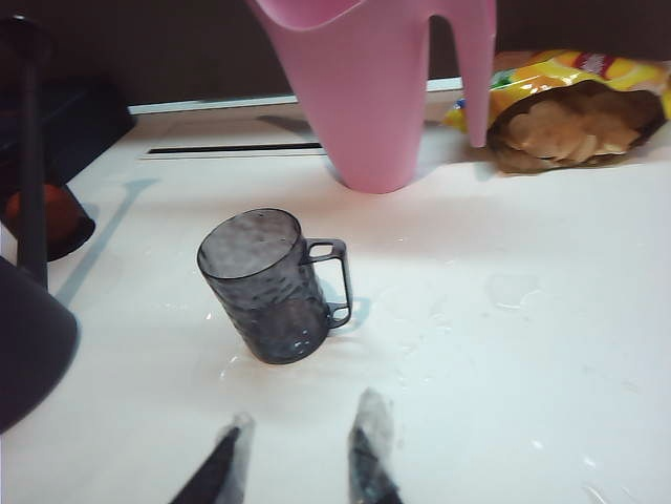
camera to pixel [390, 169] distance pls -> Approx. 19.4 in.
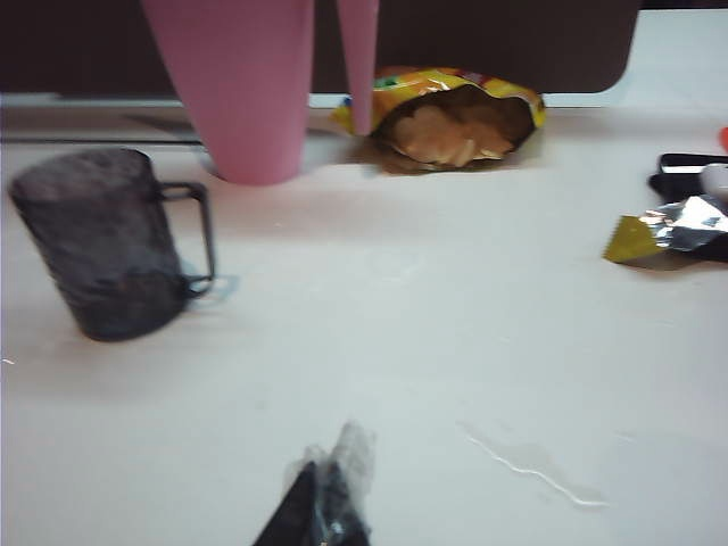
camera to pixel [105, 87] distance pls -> Approx. 28.2 in.
